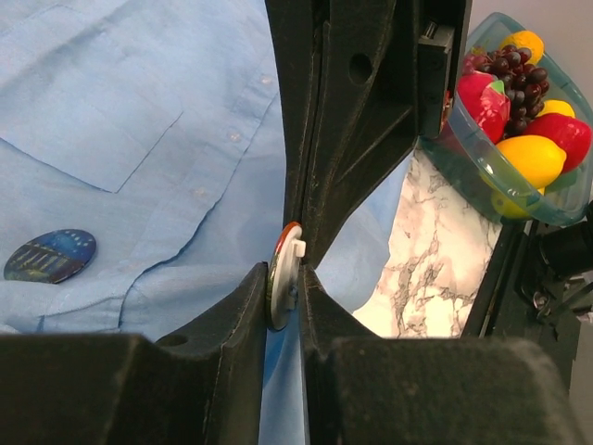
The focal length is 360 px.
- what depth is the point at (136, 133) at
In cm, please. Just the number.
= 26.7
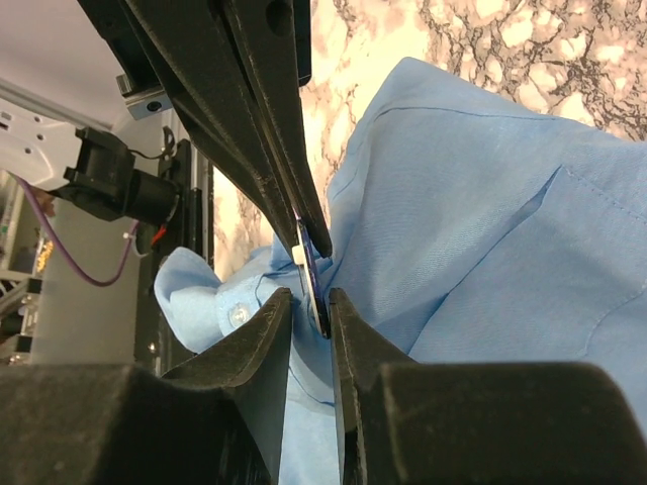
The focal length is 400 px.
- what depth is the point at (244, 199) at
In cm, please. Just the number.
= 45.1
